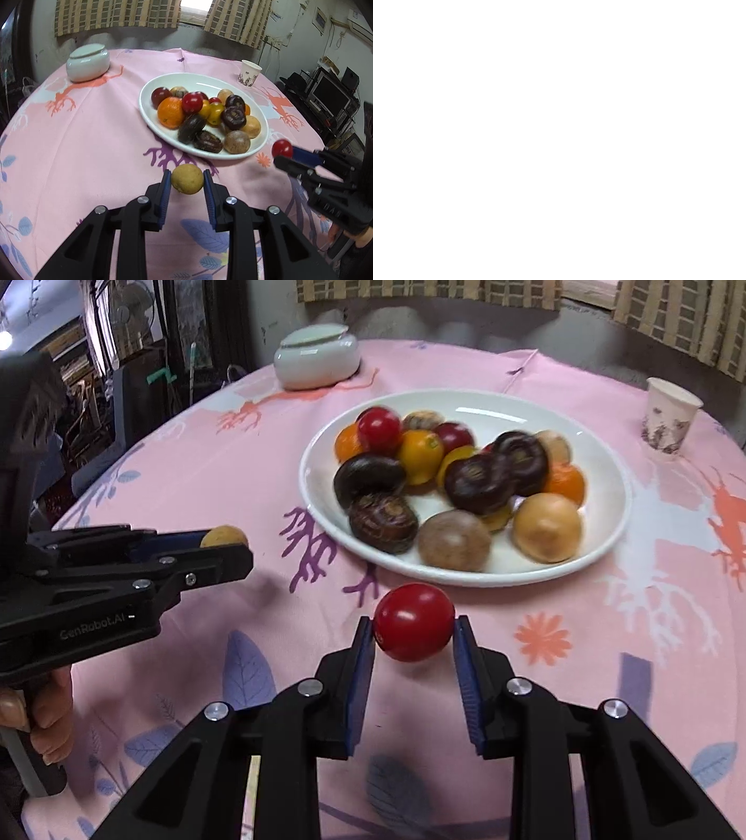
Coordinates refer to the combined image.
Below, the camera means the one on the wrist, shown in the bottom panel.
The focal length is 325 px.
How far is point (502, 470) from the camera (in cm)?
17.4
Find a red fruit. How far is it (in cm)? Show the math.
Location: (416, 628)
Opposite edges: (414, 582), (414, 661)
Apparent size = 661 - 582 = 79 px
Actual size ≈ 3.1 cm
Depth = focal length × actual size / apparent size = 325 × 3.1 / 79 = 12.8 cm
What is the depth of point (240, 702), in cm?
13.8
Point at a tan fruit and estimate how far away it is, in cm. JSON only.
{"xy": [223, 537], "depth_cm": 13.4}
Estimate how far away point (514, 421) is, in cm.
29.9
